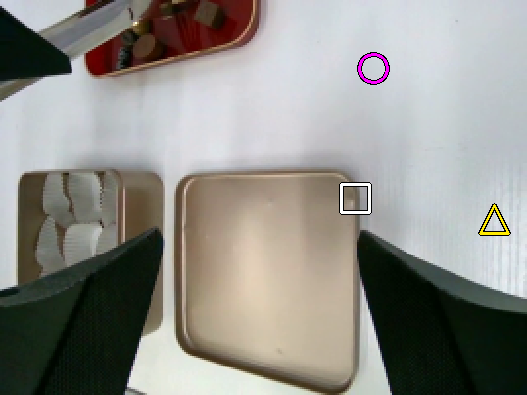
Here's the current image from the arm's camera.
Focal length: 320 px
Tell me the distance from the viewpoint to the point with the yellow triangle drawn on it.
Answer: Approximately 219 millimeters.
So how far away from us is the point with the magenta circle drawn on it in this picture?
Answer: Approximately 256 millimeters.
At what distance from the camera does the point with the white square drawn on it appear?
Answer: Approximately 260 millimeters.
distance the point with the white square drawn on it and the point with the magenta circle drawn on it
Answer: Approximately 105 millimeters.
